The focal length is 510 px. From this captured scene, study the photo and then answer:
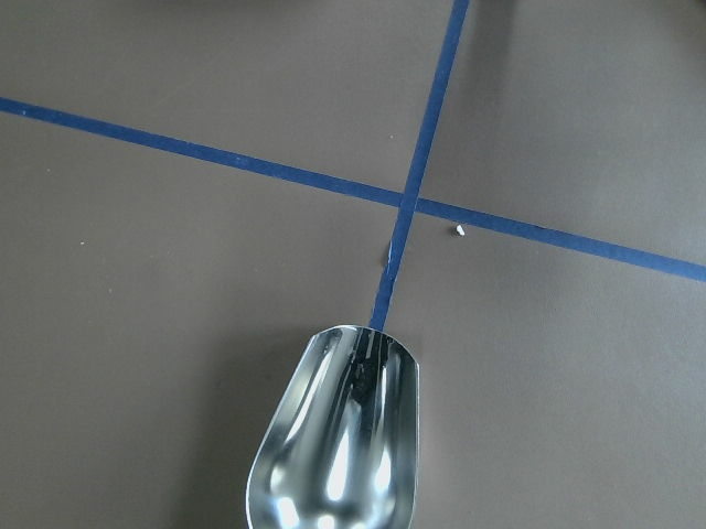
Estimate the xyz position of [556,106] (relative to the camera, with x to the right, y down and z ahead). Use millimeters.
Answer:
(137, -107, 347)

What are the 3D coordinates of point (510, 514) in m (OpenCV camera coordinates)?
(0.099, 0.160, 0.324)

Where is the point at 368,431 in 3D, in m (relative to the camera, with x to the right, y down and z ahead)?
(0.009, 0.104, 0.315)

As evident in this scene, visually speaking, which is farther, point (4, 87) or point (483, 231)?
point (4, 87)

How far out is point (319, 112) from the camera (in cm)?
35.7

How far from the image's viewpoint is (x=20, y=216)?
0.364 m

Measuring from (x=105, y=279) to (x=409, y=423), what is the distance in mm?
230

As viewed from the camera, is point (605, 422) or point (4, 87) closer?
point (605, 422)

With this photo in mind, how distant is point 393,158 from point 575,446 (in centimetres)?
22.3

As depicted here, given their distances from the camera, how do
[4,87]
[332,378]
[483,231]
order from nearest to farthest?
[332,378], [483,231], [4,87]

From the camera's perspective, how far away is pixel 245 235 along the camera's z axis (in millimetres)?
352

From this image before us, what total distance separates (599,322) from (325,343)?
178 millimetres

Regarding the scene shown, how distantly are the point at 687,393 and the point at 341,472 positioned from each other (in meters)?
0.225

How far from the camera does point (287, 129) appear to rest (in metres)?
0.357

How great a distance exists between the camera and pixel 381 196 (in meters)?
0.348

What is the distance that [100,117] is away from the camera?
1.206 feet

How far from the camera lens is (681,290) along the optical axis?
1.083 feet

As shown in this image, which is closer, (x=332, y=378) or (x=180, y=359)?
(x=332, y=378)

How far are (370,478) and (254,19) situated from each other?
0.322 meters

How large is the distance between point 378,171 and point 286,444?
0.187 m

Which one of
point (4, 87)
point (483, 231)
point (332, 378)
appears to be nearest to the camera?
point (332, 378)

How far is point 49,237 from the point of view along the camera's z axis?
36.2 centimetres

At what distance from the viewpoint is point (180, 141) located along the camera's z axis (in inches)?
14.24
